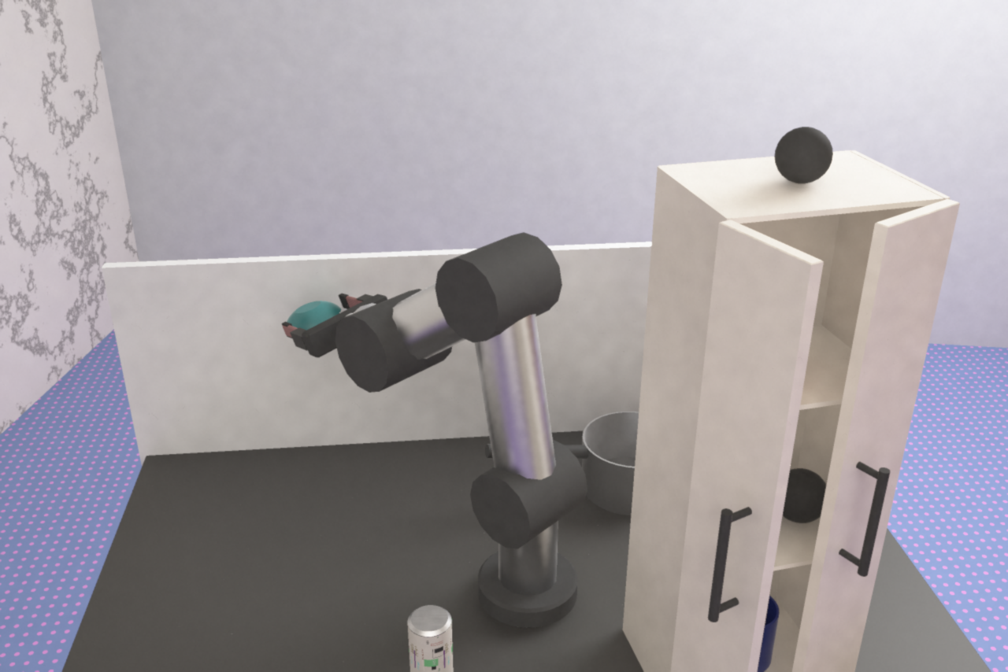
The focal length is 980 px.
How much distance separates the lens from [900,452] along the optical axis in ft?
3.52

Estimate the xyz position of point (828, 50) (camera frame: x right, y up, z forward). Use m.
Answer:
(1.137, 1.001, 3.422)

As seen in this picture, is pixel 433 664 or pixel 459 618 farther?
pixel 459 618

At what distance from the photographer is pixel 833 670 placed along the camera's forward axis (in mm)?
1188

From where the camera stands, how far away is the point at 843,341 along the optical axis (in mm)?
1155

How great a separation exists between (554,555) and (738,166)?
0.60m

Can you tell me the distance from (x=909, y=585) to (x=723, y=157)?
2448 mm

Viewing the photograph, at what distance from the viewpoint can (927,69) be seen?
134.20 inches

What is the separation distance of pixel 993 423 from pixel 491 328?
2.76 m

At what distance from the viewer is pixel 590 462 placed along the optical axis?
5.179 feet

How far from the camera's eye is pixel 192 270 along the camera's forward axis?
157.9cm

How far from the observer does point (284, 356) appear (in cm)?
166.7

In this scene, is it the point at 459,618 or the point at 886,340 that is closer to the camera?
the point at 886,340

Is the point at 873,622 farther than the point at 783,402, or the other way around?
the point at 873,622

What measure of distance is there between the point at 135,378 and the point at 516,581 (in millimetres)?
759

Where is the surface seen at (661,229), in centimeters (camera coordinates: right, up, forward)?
(17.1, 11.5, 105.5)

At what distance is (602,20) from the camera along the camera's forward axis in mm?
3471
